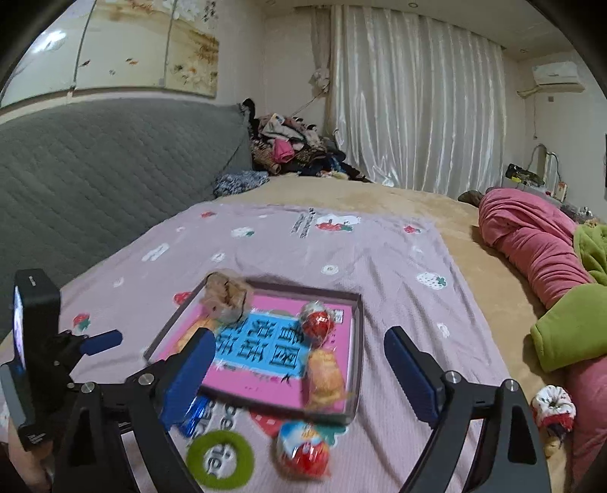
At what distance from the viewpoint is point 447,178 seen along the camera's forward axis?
2112 mm

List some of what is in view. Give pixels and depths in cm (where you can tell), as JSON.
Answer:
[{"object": "beige scrunchie", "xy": [225, 295], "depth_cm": 39.1}, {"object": "grey quilted headboard", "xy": [94, 170]}, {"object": "green ring", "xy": [219, 457]}, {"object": "shallow tray", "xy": [357, 341], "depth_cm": 33.3}, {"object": "small patterned scrunchie", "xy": [552, 409]}, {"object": "red wrapped egg", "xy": [317, 322], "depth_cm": 32.2}]

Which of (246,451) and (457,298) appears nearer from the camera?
(246,451)

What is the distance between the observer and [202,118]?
3.413ft

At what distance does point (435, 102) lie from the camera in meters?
1.73

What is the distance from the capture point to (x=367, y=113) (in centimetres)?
193.8

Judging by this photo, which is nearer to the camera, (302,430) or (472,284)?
(302,430)

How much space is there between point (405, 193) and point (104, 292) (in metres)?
1.47

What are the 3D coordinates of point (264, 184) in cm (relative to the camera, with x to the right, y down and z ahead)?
(-22.6, -49.5, 136.3)

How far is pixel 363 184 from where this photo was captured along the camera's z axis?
54.54 inches

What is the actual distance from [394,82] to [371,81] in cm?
25.1

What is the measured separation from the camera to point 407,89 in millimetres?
1720

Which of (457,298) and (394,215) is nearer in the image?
(457,298)

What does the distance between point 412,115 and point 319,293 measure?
243.9 cm

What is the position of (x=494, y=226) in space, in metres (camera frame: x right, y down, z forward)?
(0.644, -0.131, 0.574)

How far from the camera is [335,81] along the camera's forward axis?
72.51 inches

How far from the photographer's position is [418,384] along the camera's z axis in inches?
2.99

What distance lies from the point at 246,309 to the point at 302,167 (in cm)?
157.1
